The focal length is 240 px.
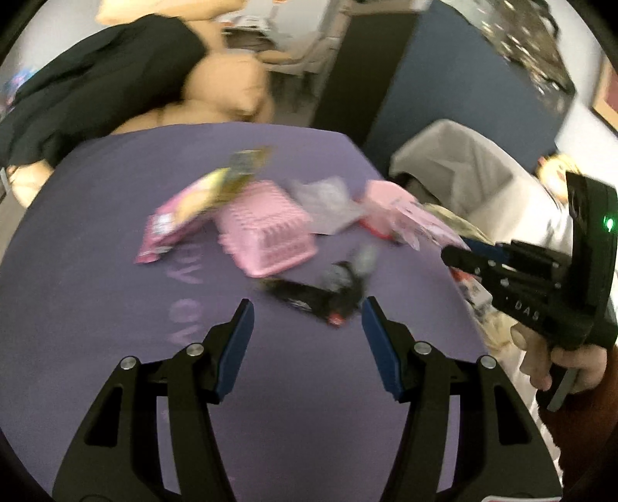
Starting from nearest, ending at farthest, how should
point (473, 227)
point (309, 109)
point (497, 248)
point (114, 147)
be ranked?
point (497, 248), point (114, 147), point (473, 227), point (309, 109)

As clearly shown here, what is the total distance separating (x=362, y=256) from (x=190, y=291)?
14.5cm

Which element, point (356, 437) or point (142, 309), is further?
point (142, 309)

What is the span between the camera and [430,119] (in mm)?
451

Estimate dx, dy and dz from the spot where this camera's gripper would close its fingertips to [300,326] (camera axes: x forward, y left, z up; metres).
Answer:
(0.027, 0.004, -0.020)

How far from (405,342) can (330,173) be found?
0.26 metres

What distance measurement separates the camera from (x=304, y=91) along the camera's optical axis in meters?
2.44

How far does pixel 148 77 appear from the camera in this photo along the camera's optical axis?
330 millimetres

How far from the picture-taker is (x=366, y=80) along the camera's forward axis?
0.48 m

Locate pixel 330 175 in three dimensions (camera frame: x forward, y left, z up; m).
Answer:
(0.301, -0.031, 0.094)

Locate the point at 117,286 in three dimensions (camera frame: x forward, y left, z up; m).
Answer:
(0.138, 0.146, -0.031)

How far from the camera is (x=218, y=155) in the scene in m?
0.28

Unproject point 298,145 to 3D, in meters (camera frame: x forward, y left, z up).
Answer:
(0.341, 0.012, 0.156)

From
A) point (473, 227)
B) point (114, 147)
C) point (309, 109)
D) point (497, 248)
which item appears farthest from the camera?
point (309, 109)

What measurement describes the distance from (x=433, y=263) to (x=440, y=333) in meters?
0.09

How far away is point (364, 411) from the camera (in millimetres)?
123

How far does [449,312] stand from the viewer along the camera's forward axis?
0.19 metres

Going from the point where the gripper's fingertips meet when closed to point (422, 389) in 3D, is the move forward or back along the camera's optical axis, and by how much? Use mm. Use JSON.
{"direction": "back", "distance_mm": 77}

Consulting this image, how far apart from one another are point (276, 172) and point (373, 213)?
0.422 ft

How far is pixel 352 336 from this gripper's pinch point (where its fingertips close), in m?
0.05

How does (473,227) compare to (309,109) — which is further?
(309,109)

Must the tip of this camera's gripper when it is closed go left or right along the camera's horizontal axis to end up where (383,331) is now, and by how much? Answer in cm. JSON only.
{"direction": "right", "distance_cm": 3.1}

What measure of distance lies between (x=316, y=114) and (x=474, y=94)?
0.60 m

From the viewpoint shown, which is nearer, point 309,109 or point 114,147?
point 114,147

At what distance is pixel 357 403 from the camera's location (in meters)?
0.13

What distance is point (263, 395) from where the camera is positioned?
0.12m

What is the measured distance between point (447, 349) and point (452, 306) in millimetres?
51
